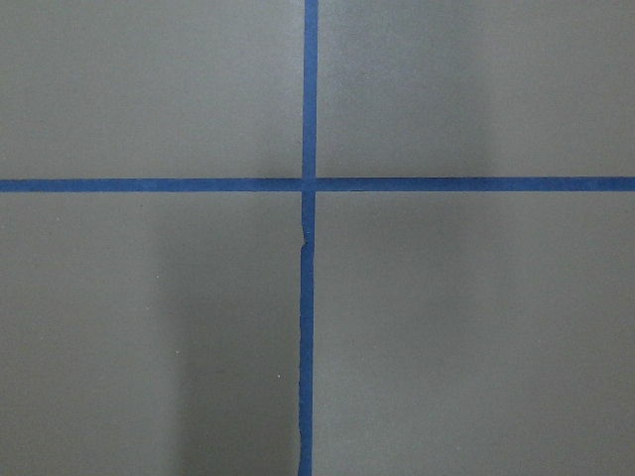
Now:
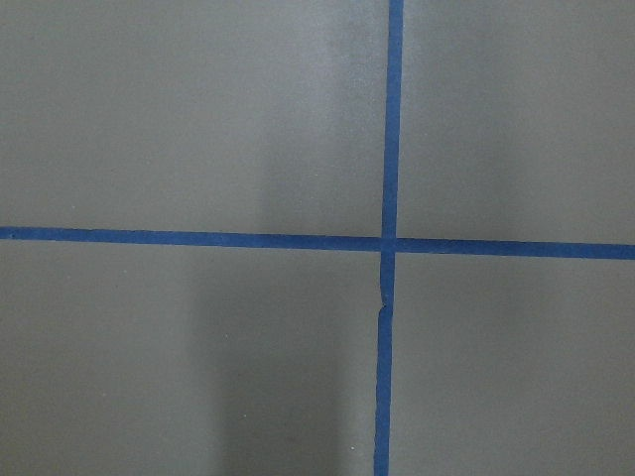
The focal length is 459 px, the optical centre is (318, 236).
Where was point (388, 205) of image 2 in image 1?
[307, 147]
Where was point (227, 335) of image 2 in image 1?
[158, 276]
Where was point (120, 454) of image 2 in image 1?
[60, 393]
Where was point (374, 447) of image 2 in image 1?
[299, 375]
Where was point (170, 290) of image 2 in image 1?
[102, 235]
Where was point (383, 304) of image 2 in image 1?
[305, 241]
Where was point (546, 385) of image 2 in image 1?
[455, 310]
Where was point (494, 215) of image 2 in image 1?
[406, 154]
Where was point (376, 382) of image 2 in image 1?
[299, 314]
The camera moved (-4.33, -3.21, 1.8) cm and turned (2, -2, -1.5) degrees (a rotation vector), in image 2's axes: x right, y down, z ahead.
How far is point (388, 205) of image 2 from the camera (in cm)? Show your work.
Match in image 1: (307, 147)
Lens distortion: small
Corrected for the turn = (307, 147) rotated by (-2, 2, 1.5) degrees = (325, 163)
Parallax in x = 325 − 388 = -63 px
Pixels from centre = 325 − 318 = 7 px
Depth = (focal length × move right − pixels from centre × move ahead) ÷ parallax = (459 × (-4.33) − 7 × 1.8) ÷ (-63) = (-1987.47 − 12.6) ÷ (-63) = -2000.07 ÷ (-63) = 31.7 cm
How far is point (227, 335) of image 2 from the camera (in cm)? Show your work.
Match in image 1: (158, 276)
Lens distortion: small
Corrected for the turn = (158, 276) rotated by (-2, 2, 1.5) degrees = (174, 288)
Parallax in x = 174 − 227 = -53 px
Pixels from centre = 174 − 318 = -144 px
Depth = (focal length × move right − pixels from centre × move ahead) ÷ parallax = (459 × (-4.33) − (-144) × 1.8) ÷ (-53) = (-1987.47 − (-259.2)) ÷ (-53) = -1728.27 ÷ (-53) = 32.6 cm
